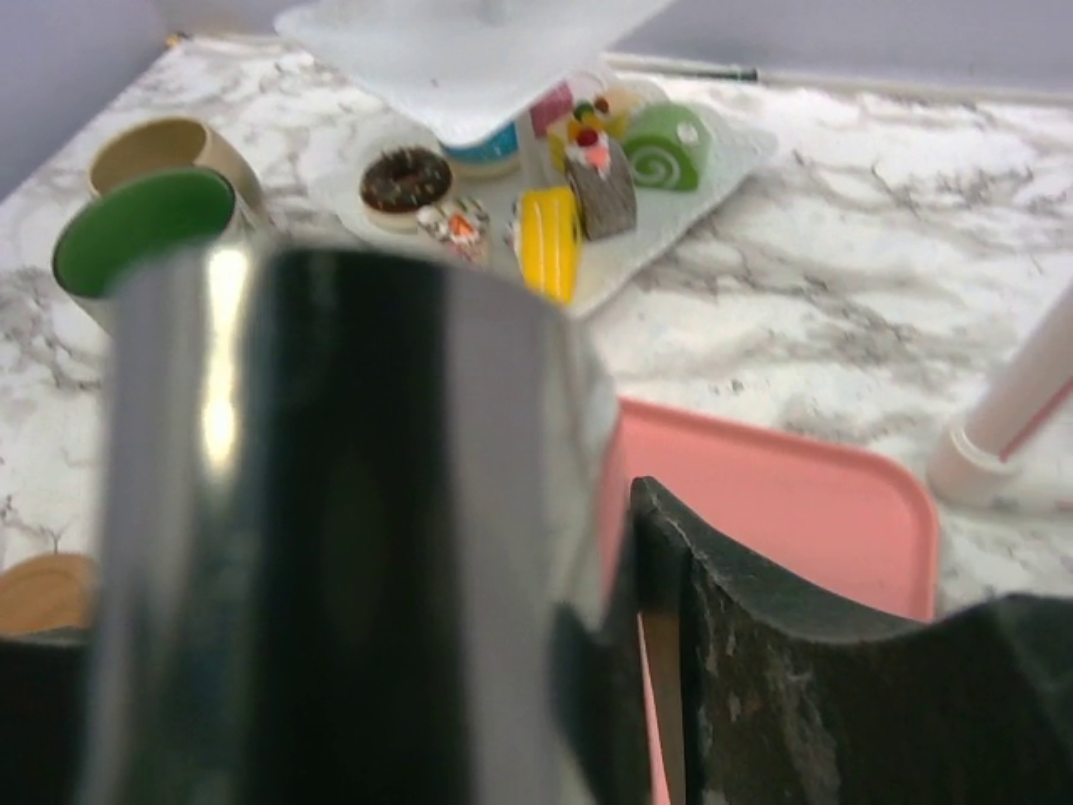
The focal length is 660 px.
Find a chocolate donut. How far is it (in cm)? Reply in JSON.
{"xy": [408, 180], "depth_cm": 45.8}
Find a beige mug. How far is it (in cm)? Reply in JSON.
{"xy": [161, 143], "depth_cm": 45.0}
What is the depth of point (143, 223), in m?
0.38
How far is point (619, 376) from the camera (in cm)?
38.3
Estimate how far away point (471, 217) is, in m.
0.41
